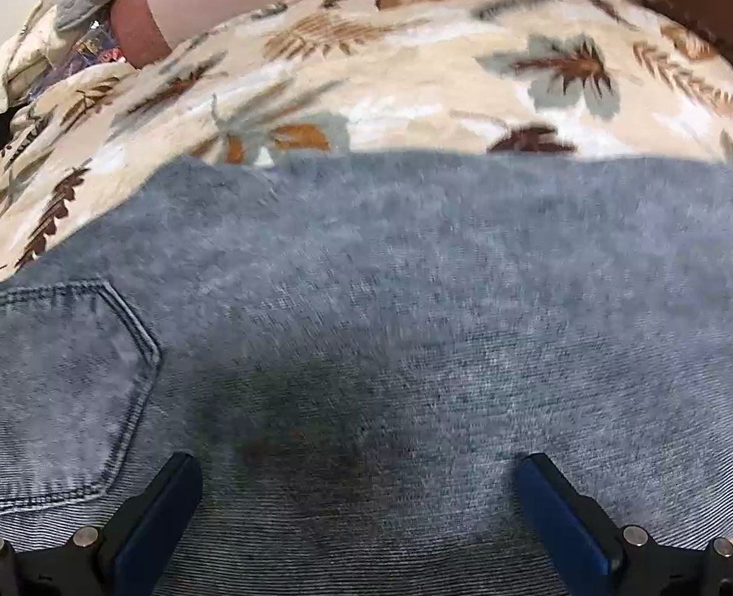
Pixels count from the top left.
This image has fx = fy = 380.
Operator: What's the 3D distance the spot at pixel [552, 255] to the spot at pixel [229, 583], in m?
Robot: 0.166
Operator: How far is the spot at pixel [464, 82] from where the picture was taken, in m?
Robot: 0.230
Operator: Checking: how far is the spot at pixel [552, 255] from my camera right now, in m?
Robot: 0.131
